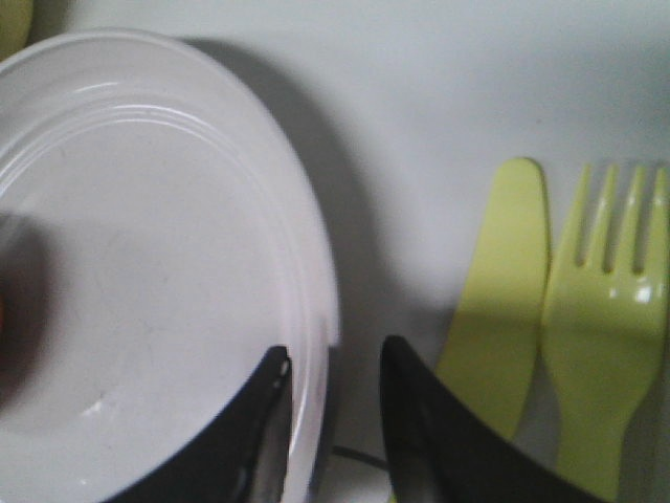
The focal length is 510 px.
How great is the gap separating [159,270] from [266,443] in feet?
0.353

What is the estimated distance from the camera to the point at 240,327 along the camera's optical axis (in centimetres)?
16.0

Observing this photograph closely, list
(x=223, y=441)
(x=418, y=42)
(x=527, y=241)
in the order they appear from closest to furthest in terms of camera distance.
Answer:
(x=223, y=441)
(x=527, y=241)
(x=418, y=42)

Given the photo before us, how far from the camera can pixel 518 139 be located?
0.448ft

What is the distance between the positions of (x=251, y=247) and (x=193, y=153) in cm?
4.2

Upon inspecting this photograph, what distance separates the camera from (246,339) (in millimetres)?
158

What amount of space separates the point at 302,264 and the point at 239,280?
0.073 ft

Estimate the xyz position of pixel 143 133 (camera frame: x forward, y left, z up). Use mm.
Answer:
(187, 68, 38)

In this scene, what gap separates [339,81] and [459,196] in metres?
0.053

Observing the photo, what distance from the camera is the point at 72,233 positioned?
0.192 metres

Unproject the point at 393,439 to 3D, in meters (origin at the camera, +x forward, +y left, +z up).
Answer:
(0.102, -0.012, -0.040)

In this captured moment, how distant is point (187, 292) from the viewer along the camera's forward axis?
169 millimetres

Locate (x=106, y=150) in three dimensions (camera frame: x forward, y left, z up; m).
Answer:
(0.192, 0.083, 0.033)

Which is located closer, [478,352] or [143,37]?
[478,352]

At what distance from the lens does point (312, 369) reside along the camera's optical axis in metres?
0.145

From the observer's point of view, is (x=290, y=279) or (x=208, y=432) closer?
(x=208, y=432)

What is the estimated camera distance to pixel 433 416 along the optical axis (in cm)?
8.1

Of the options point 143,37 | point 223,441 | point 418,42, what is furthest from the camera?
point 143,37

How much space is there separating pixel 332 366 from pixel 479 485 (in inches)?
2.93

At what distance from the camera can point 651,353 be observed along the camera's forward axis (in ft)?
0.370

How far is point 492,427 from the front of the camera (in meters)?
0.125

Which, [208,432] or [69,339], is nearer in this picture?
[208,432]
